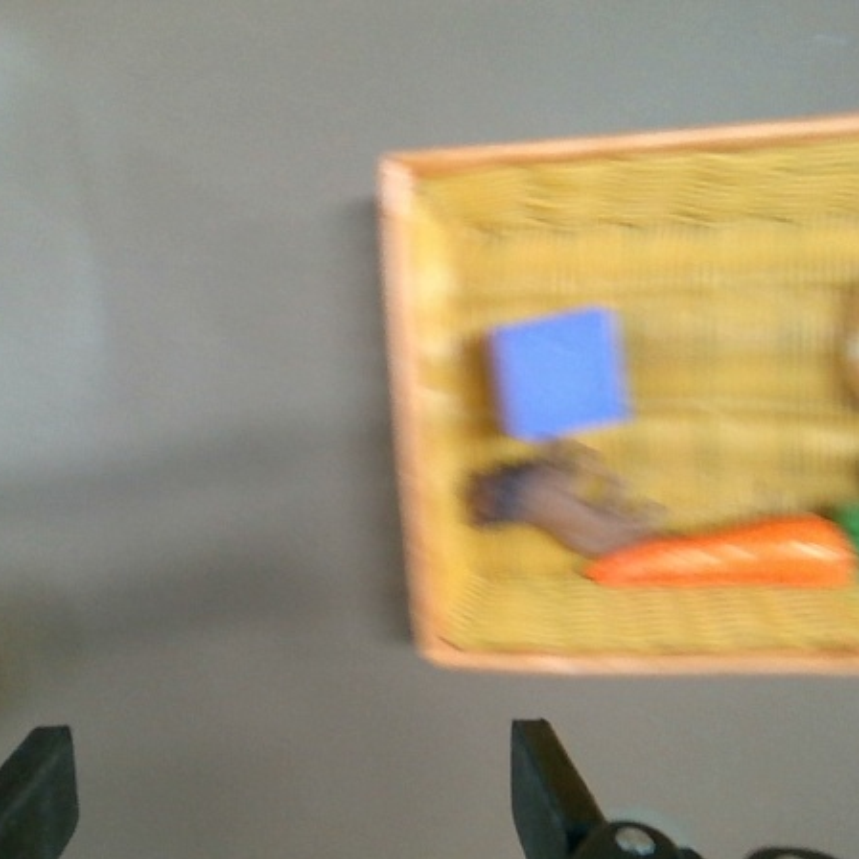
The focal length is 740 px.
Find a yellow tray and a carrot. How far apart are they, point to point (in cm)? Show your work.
Yellow tray: at (727, 240), depth ≈ 43.1 cm
Carrot: at (804, 551), depth ≈ 42.0 cm
Offset across the image ≈ 18.5 cm
Depth offset = 43.1 - 42.0 = 1.1 cm
Distance = sqrt(offset across the image^2 + depth offset^2) = sqrt(18.5^2 + 1.1^2) = 18.5 cm
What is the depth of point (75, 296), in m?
0.48
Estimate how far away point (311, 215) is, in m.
0.46
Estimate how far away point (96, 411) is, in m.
0.49
